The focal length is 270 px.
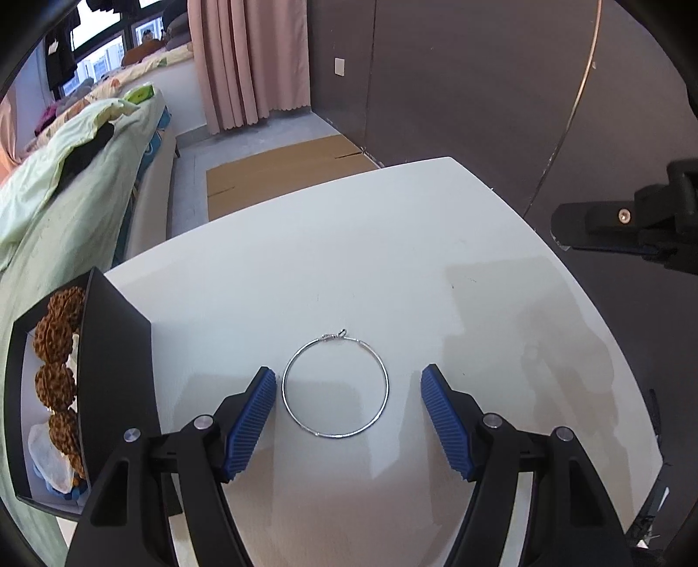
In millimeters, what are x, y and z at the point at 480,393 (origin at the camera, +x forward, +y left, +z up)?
(119, -67, -48)

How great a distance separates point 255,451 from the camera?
0.341ft

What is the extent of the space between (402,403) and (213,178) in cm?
121.2

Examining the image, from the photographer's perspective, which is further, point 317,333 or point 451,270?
point 451,270

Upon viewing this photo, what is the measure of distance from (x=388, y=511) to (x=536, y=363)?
0.372 feet

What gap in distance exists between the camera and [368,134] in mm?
968

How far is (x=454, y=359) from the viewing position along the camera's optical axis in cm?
13.0

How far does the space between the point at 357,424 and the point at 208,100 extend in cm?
157.1

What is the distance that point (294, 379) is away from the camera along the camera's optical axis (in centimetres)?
12.4

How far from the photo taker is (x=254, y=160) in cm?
104.6

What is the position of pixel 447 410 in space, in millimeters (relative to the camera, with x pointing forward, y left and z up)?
(84, -35, -39)

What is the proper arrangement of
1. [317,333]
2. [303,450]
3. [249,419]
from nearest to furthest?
[249,419] → [303,450] → [317,333]

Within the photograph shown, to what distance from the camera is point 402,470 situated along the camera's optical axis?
0.331 feet

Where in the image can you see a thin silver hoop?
(334, 385)

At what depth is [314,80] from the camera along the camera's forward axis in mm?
1149

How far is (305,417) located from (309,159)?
3.713ft

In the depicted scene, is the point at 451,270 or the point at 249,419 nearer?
the point at 249,419

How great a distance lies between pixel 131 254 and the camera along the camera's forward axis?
1.310ft
